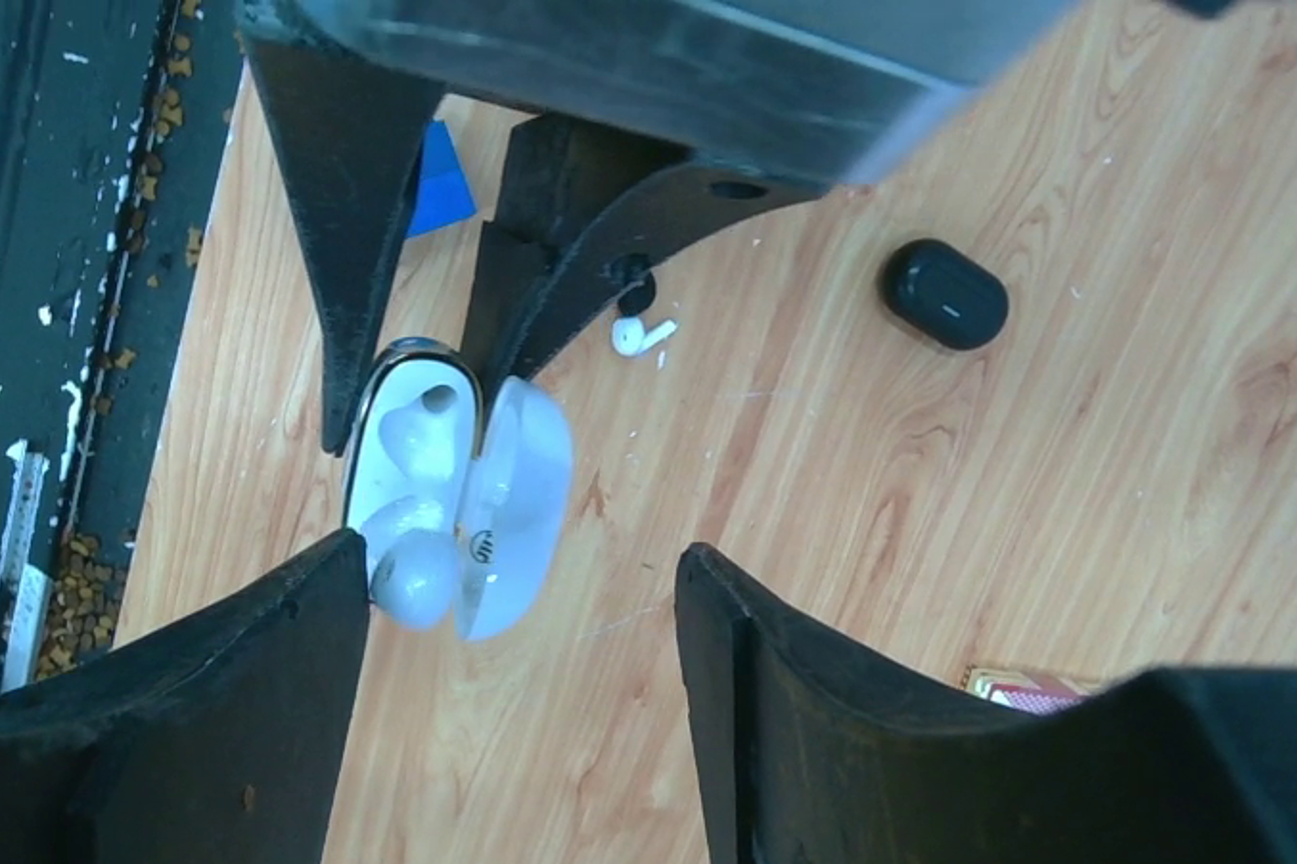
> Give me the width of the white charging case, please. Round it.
The physical width of the white charging case comes out to 4 centimeters.
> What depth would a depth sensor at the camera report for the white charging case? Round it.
The estimated depth of the white charging case from the camera is 16 centimeters.
